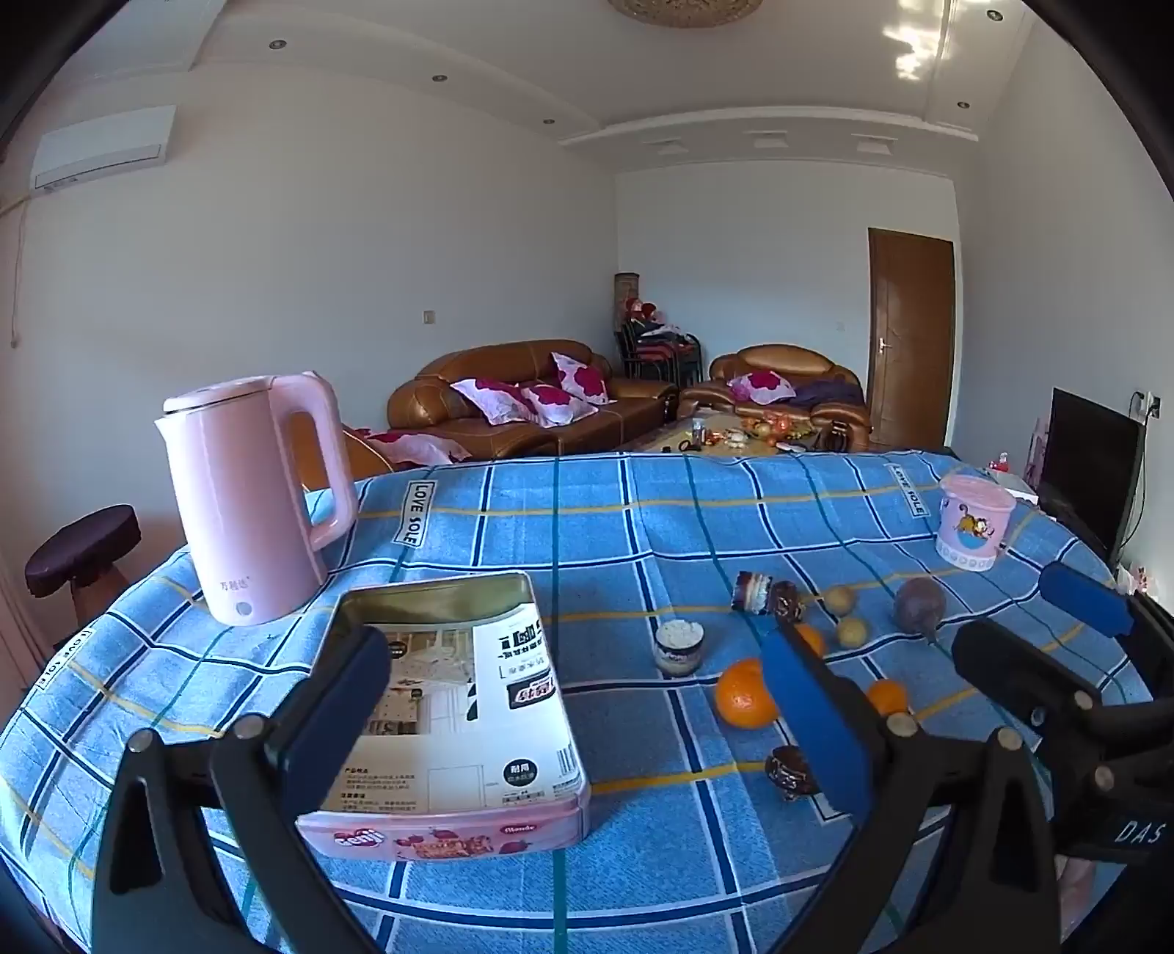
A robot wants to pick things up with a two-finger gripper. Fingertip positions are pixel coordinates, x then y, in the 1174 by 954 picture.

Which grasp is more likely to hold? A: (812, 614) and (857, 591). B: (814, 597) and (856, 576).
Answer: A

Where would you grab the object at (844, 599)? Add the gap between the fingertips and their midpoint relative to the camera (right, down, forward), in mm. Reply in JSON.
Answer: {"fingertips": [[801, 602], [874, 603]], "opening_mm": 70, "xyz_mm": [223, 85, 323]}

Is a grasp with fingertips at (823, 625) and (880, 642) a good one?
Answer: Yes

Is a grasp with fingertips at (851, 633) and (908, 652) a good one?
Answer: No

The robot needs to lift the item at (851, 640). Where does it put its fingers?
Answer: [[816, 631], [886, 640]]

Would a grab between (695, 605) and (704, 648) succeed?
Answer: No

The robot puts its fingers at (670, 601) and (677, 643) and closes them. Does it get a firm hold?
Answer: No

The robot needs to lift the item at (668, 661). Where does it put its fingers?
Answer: [[640, 652], [715, 658]]

